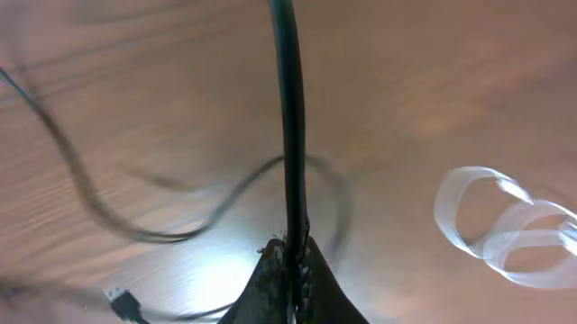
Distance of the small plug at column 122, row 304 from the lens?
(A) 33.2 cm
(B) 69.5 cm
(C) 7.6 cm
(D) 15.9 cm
A
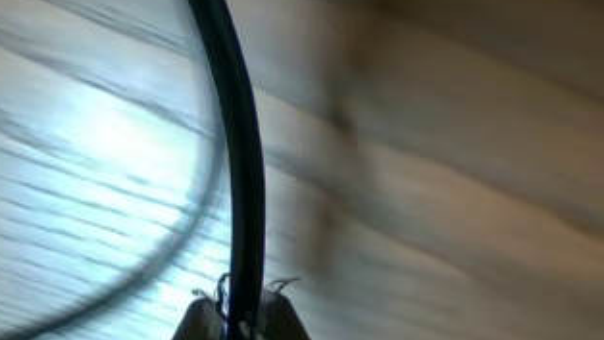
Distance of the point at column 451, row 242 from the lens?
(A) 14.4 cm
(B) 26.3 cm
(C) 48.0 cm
A
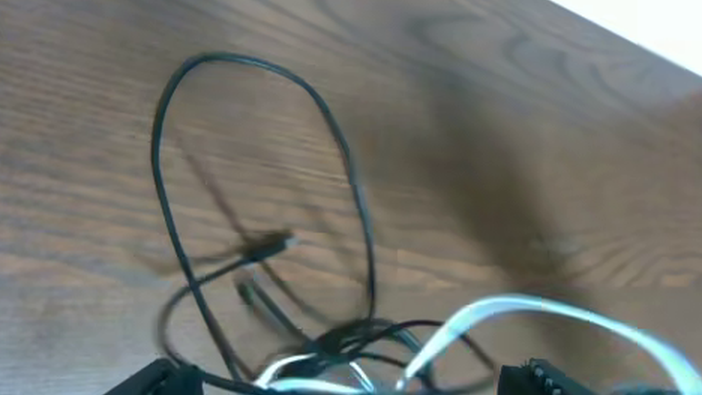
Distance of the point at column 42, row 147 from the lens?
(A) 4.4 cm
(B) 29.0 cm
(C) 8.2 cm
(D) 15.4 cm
B
